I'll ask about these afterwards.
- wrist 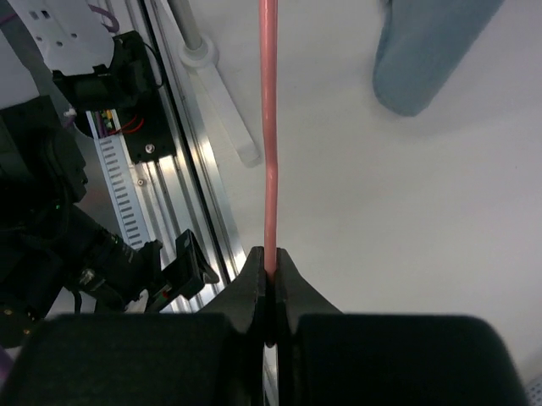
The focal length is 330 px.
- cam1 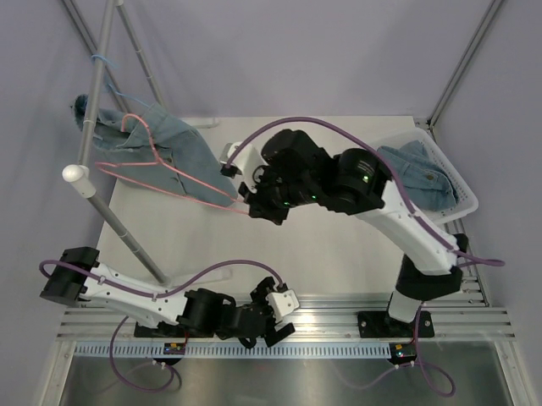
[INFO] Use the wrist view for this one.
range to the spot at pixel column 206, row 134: 20.4 inches.
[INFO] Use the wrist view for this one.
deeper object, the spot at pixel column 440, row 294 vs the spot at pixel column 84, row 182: The spot at pixel column 440, row 294.
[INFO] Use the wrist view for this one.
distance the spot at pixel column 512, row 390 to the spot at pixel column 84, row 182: 11.8 inches.
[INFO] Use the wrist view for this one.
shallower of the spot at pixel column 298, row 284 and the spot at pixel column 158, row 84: The spot at pixel column 298, row 284.
